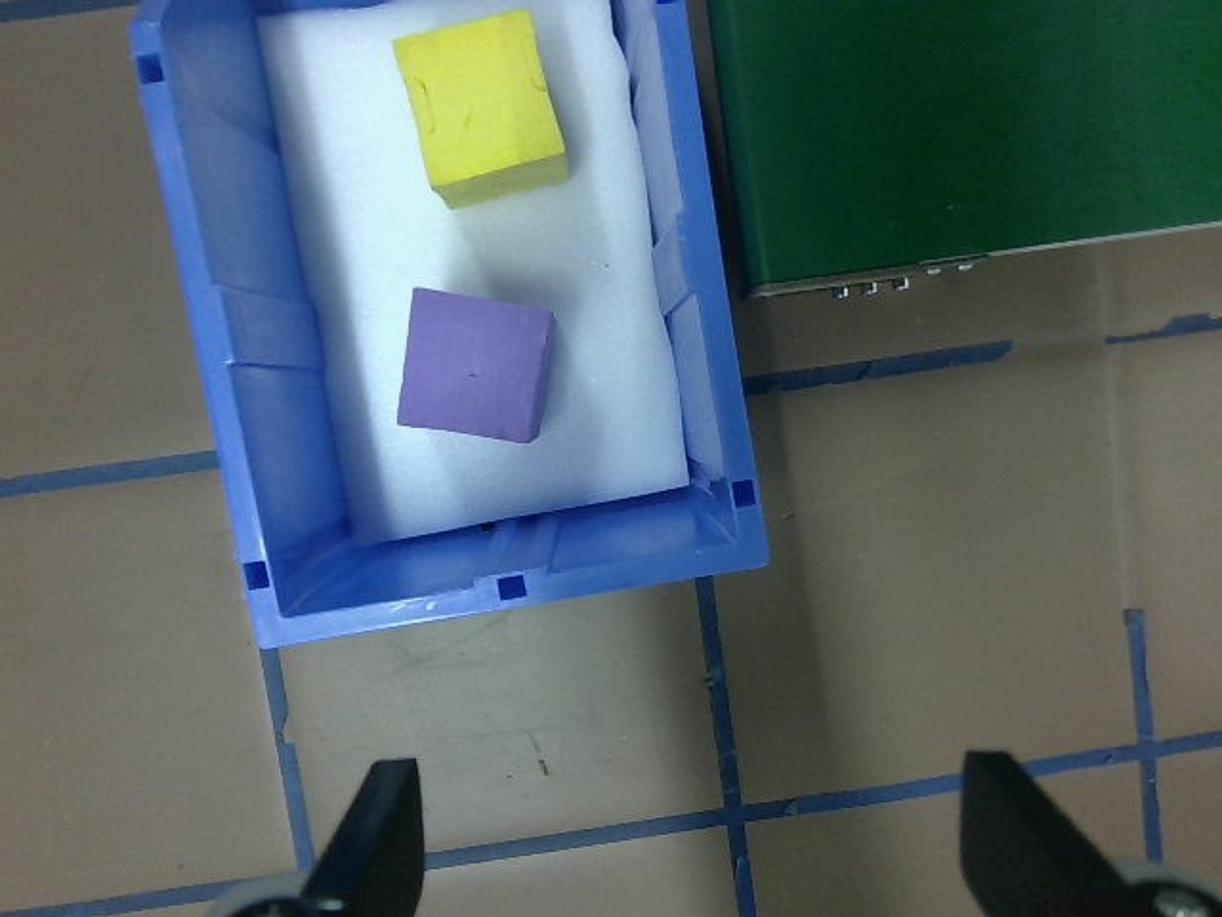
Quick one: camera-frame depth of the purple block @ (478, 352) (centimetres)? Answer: 37.5
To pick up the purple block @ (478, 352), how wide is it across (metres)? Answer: 0.059
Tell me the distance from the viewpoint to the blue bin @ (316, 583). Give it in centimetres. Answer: 37.0
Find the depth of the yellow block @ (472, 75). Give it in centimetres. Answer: 36.7
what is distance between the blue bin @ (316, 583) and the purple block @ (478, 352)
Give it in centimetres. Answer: 11.8
